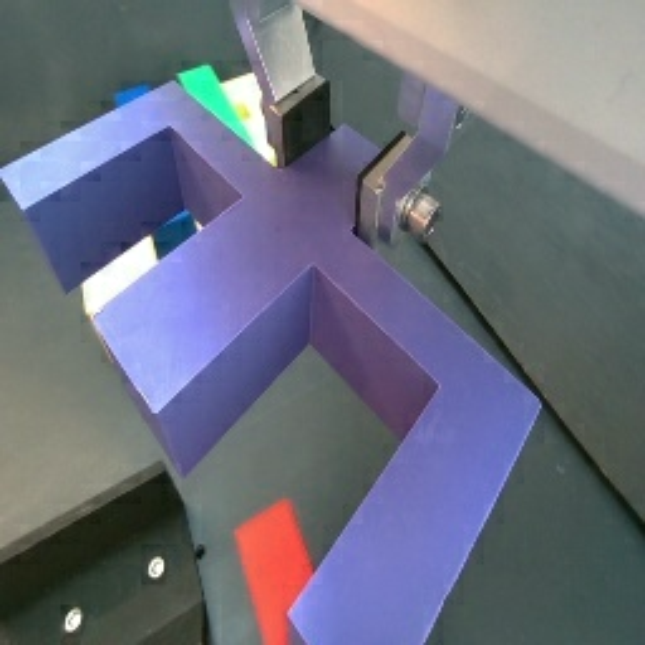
Q1. Distance, the spot at pixel (605, 91) to the spot at pixel (316, 268) (mm)? Reply in plain English.
A1. Roughly 71 mm.

Q2. Range to the spot at pixel (479, 31) (mm)? Reply in plain English.
A2. Approximately 67 mm.

Q3. what depth is the spot at pixel (316, 268) at
I need it in mm. Reply in plain English.
A3. The camera is 113 mm from the spot at pixel (316, 268).

Q4. Need depth of the spot at pixel (328, 434) from the camera. I need it in mm. Reply in plain English.
A4. The spot at pixel (328, 434) sits about 305 mm away.

Q5. distance camera the spot at pixel (240, 369)
I need it in mm. Reply in plain English.
A5. Maybe 107 mm.

Q6. How far into the scene is the spot at pixel (283, 46), counting from the camera (mm)? Reply in plain English.
A6. I'd estimate 123 mm.

Q7. what depth is the spot at pixel (605, 91) at
I need it in mm. Reply in plain English.
A7. It's 58 mm away.

